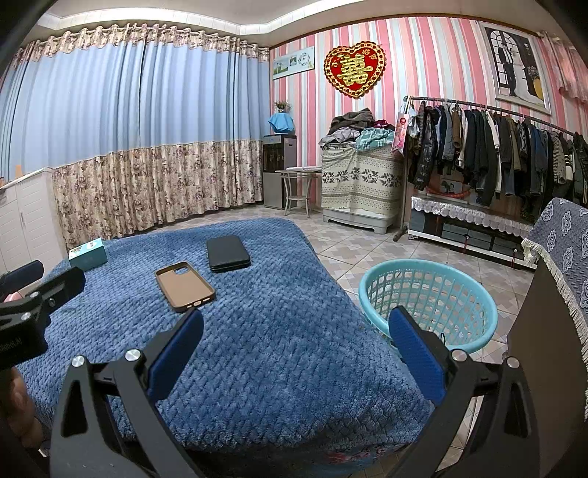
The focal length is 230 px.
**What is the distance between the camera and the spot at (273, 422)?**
0.15 meters

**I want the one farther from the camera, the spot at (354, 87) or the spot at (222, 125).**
The spot at (222, 125)

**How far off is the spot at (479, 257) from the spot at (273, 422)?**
2.16 meters

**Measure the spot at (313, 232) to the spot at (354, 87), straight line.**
1.83 meters

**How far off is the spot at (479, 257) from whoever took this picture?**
1.53 meters

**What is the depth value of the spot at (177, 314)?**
0.28 meters

